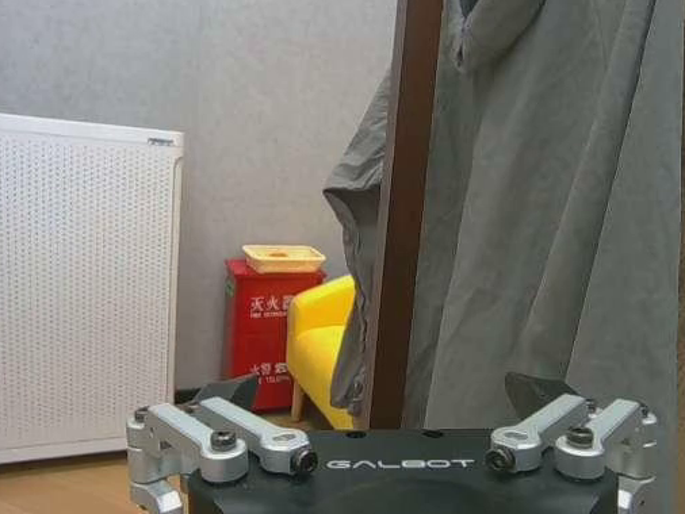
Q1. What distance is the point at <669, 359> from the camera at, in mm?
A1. 299 millimeters

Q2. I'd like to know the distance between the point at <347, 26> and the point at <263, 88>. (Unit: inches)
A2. 16.2 inches

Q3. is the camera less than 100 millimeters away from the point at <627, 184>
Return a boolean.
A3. false

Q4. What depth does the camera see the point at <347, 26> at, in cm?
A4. 202.5 centimeters

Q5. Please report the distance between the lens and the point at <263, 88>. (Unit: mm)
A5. 1950 millimeters

